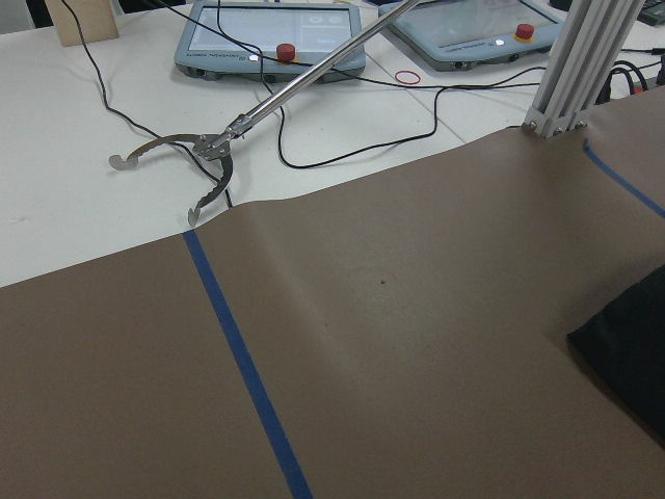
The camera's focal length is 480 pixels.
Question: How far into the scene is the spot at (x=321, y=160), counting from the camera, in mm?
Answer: 641

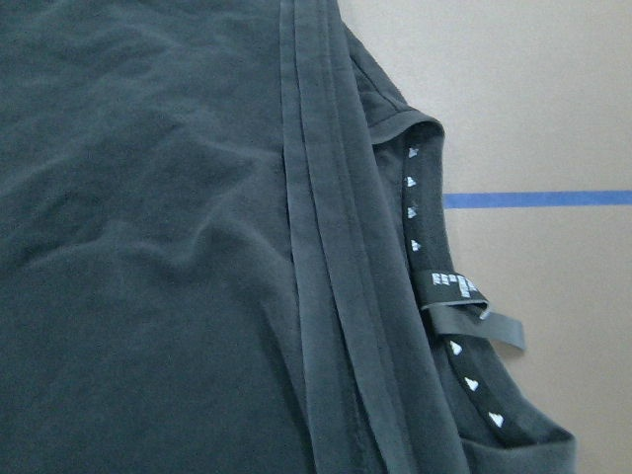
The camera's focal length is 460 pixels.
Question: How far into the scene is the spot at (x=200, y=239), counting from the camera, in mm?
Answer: 245

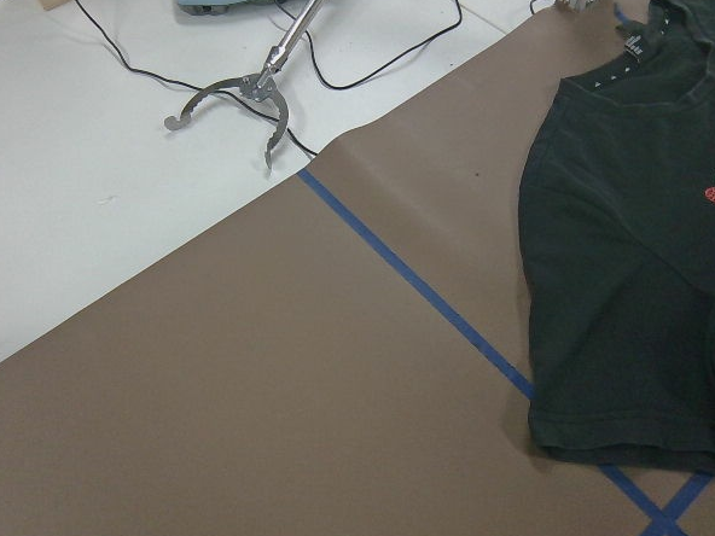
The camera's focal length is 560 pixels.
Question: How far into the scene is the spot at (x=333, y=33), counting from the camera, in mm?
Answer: 801

